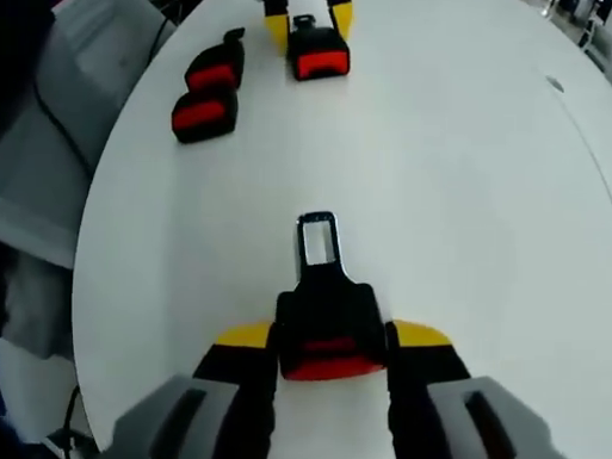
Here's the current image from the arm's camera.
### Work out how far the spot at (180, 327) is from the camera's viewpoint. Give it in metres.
Roughly 0.136m

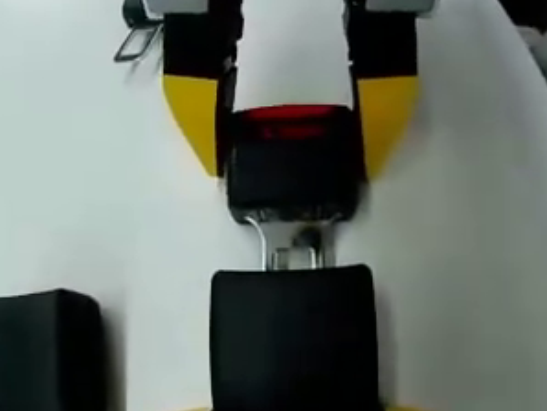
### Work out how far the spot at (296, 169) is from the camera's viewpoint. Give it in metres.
Roughly 0.137m

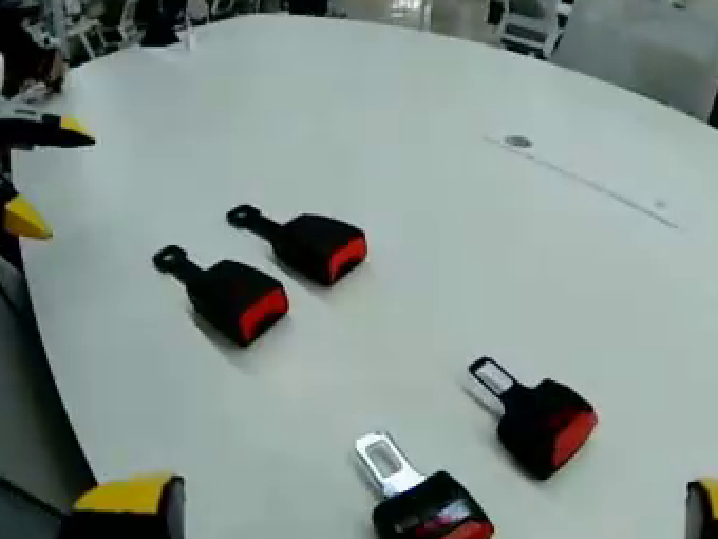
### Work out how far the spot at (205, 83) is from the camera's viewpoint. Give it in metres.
Roughly 0.830m

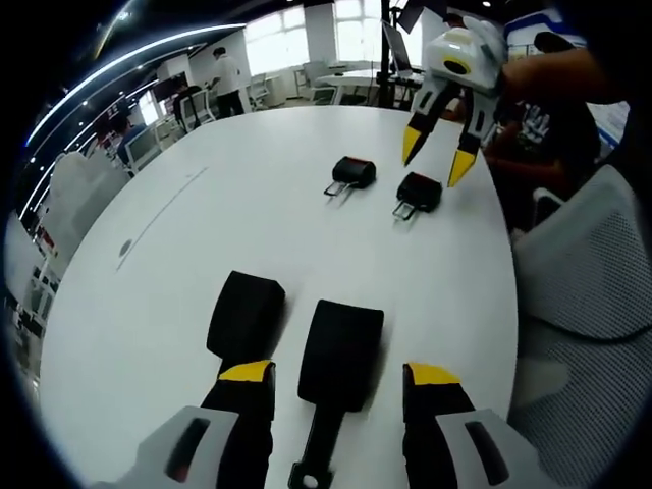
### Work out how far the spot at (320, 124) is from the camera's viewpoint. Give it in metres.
Roughly 0.434m

